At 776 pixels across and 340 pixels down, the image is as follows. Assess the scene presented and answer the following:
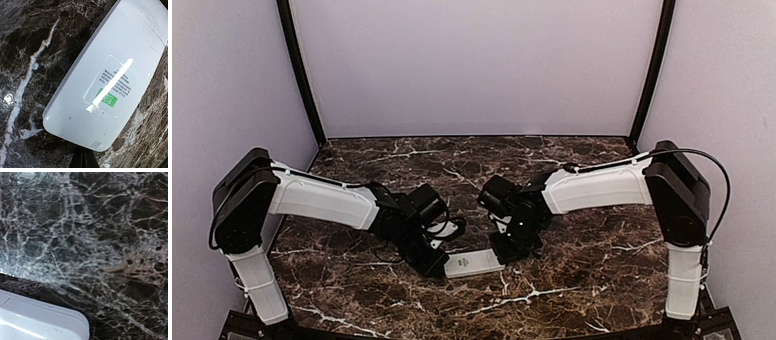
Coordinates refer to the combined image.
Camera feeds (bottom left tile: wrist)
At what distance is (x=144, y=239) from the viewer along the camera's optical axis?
0.075 metres

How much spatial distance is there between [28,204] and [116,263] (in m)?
0.043

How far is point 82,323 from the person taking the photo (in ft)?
0.250

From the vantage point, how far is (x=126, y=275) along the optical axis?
0.259 ft

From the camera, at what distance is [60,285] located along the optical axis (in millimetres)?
84

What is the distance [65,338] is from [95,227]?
0.142 feet

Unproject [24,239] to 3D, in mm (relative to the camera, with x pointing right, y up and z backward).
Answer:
(-25, 7, -82)

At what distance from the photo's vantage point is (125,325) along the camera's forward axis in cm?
8.4

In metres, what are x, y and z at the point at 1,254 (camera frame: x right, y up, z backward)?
(-0.036, 0.001, -0.085)

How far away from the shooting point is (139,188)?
71 mm

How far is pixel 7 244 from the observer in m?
0.083

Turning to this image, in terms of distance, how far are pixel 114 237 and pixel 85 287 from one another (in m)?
0.024

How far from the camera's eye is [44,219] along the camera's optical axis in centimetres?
7.9

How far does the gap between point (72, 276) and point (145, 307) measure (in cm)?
3.3

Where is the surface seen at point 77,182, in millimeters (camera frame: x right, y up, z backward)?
(-2, 28, -74)

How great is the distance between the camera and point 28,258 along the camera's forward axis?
0.083 meters

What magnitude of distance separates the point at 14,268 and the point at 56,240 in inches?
0.91
